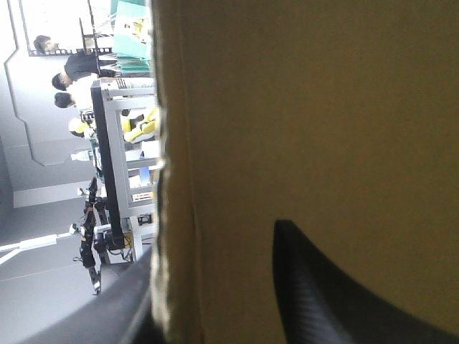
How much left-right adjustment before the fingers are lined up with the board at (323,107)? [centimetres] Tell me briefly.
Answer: Something like 4.1 centimeters to the right.
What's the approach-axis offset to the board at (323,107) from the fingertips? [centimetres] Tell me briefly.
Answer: That'd be 5.3 centimeters.
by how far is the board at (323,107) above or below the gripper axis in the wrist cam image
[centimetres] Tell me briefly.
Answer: 3.6 centimeters up in the tool frame.
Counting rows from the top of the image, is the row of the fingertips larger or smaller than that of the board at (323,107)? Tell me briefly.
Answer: The row number is larger for the fingertips.
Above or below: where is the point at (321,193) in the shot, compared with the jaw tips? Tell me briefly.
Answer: The point at (321,193) appears above the jaw tips in the shot.
